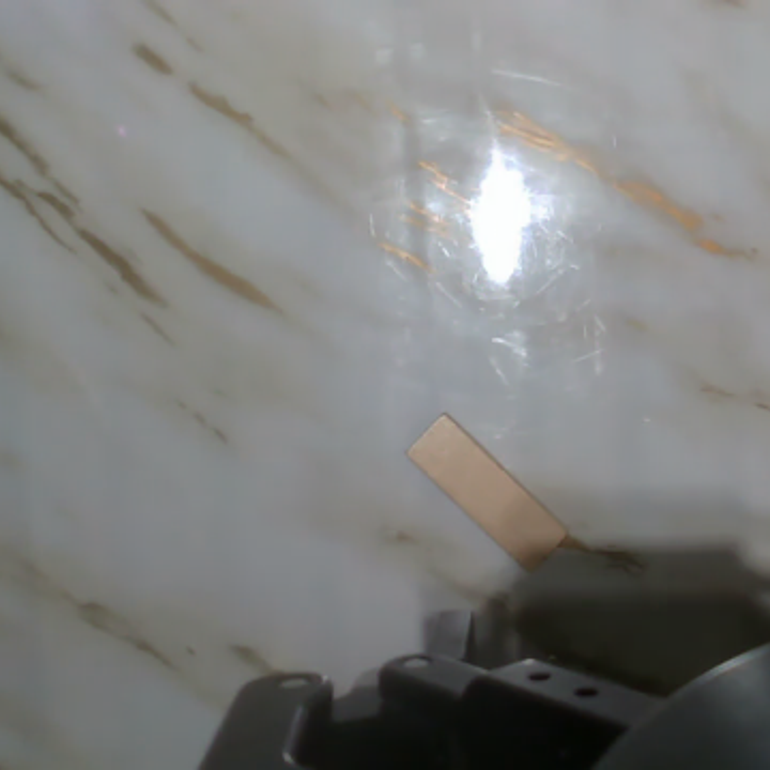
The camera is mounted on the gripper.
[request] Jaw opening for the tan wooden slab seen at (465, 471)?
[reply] 26 mm
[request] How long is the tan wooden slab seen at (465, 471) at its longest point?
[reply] 76 mm
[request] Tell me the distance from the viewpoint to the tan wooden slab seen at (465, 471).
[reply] 426 mm
